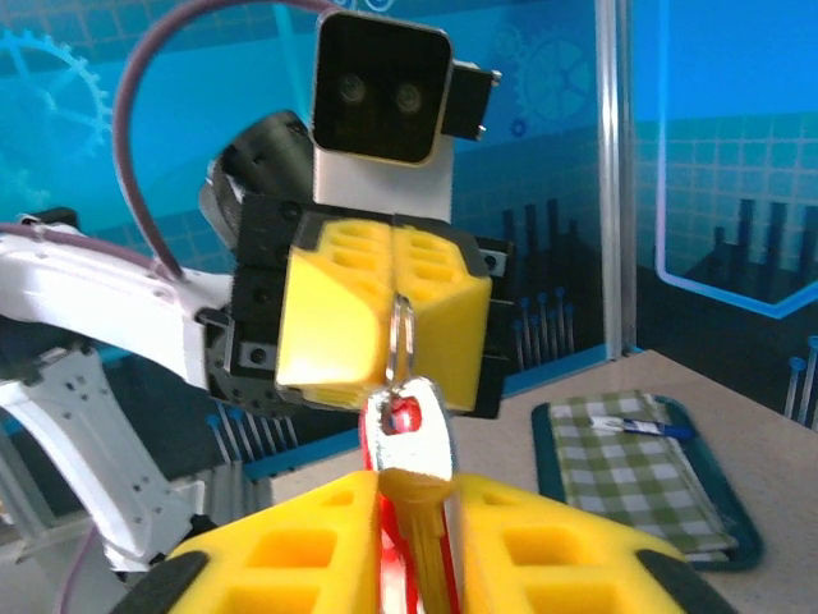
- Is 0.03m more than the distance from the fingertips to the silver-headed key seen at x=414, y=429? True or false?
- true
